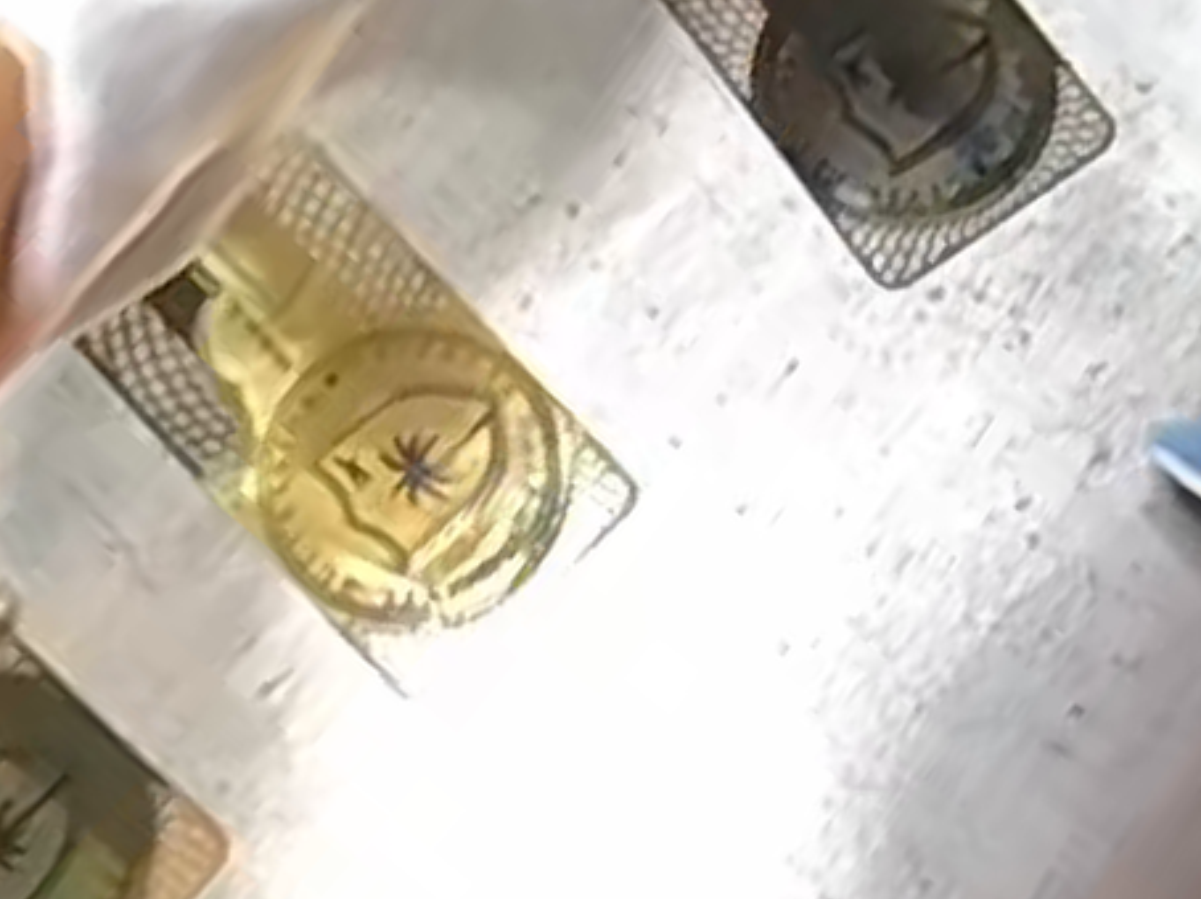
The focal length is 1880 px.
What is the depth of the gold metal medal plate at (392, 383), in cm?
29.9
